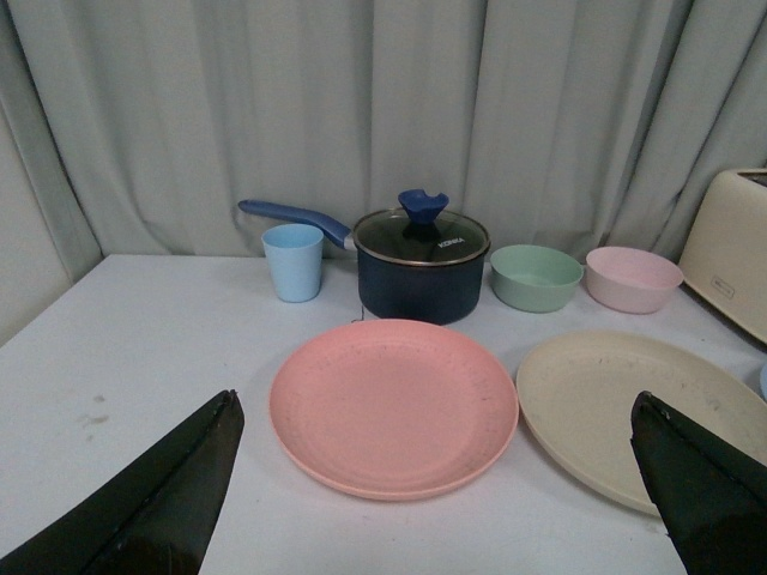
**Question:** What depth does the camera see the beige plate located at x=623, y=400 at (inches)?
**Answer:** 18.2 inches

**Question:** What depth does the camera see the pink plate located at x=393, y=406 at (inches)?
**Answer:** 18.1 inches

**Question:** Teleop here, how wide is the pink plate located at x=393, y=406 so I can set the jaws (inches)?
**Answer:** 8.6 inches

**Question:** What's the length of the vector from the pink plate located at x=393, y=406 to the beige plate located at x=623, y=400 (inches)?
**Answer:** 8.8 inches

